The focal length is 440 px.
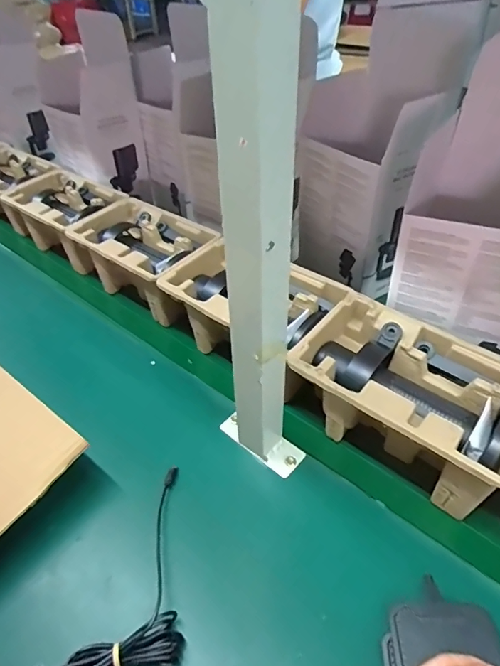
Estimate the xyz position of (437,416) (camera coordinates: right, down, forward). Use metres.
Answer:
(0.173, 0.076, 0.419)

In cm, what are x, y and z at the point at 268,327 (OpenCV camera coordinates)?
(1.5, -0.6, 37.2)

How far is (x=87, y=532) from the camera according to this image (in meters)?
0.456

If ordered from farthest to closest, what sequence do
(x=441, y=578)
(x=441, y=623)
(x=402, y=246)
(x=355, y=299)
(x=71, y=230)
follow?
1. (x=71, y=230)
2. (x=355, y=299)
3. (x=402, y=246)
4. (x=441, y=578)
5. (x=441, y=623)

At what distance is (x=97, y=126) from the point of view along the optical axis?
76.2cm

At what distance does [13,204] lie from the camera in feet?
2.558

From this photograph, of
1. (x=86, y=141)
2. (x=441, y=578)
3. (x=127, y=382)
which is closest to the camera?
(x=441, y=578)

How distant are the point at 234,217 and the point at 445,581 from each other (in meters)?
0.383

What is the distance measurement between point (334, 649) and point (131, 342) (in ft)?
1.358

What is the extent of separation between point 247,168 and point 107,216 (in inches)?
21.04

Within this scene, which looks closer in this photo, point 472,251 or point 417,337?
point 472,251

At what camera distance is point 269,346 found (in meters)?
0.387

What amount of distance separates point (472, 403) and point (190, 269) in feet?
1.242

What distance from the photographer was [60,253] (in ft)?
2.711

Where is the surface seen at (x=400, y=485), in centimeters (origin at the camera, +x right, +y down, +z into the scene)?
(16.8, 17.0, 50.9)

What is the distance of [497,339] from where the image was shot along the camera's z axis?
1.653ft

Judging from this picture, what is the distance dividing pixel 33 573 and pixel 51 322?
0.345 metres

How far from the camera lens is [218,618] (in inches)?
15.88

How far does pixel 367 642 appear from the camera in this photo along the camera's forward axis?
0.383 metres

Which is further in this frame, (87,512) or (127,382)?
(127,382)

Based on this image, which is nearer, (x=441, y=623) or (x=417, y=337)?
(x=441, y=623)

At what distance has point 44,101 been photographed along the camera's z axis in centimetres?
78.0

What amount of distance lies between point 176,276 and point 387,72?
408mm
